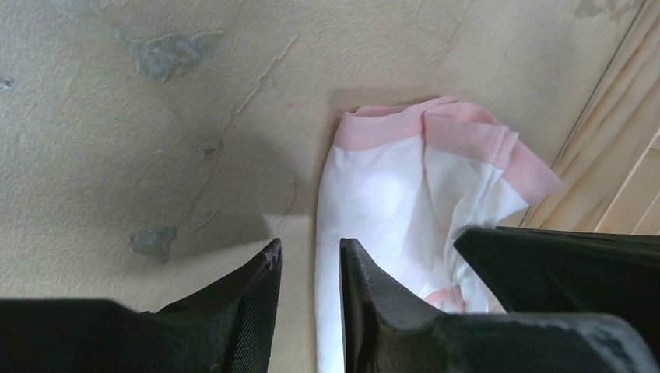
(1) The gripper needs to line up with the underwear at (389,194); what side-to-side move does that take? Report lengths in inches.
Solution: That's 1.4 inches to the right.
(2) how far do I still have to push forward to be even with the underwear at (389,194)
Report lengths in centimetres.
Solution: About 3.0 centimetres, forward only.
